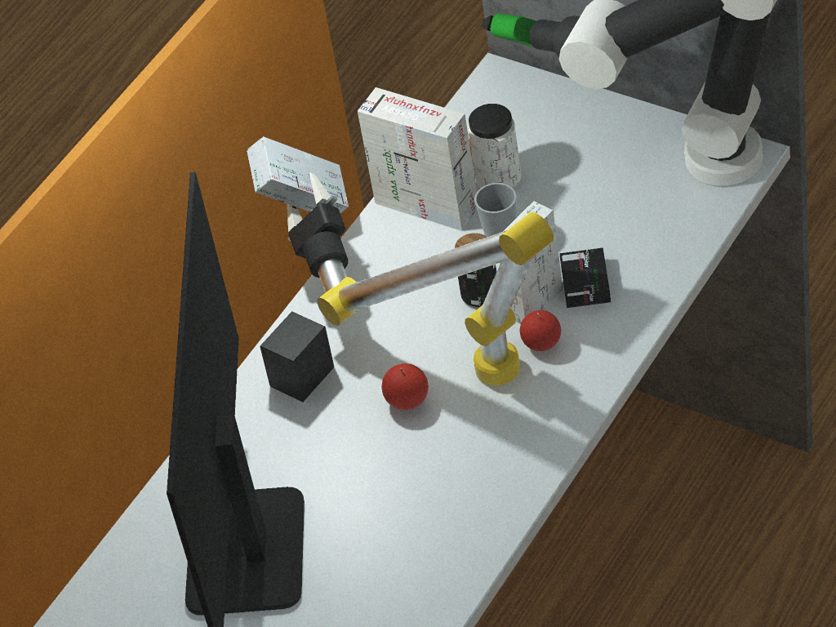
Question: Depth to the jar seen at (494, 145), please. I need it in centimeters.
Answer: 428

Question: What is the depth value of the box seen at (419, 157)? I need it in centimeters.
Answer: 424

Question: If you stretched a string from the jar seen at (494, 145) straight to the box seen at (419, 157), how long would it be? I need it in centimeters.
Answer: 13

Question: Tell me: point (492, 273) or point (277, 215), which is nearer the camera?
Answer: point (492, 273)

Question: What's the z-distance of point (285, 397) from the camera? I need it in centimeters.
Answer: 413

Question: Point (318, 216) to point (285, 397), how far? I need it in centimeters.
Answer: 29

Question: Distance of point (429, 133) from the lens? I need it in centimeters.
Answer: 418

